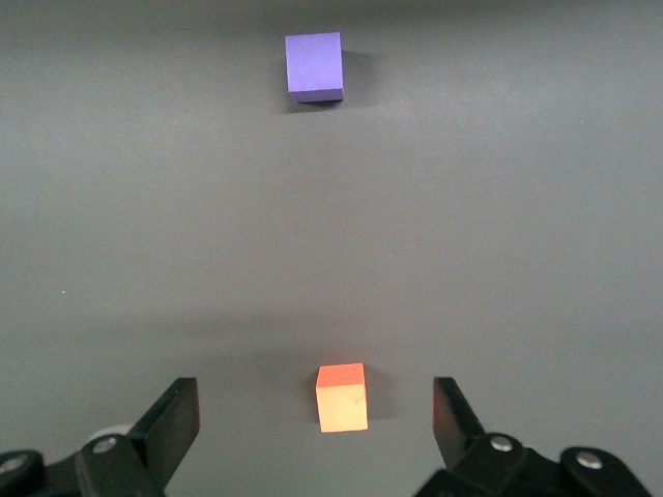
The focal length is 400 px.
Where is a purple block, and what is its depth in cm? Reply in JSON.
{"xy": [314, 59], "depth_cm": 44.4}
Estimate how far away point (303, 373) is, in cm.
56.2
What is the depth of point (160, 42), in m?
0.506
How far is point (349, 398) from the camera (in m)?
0.502
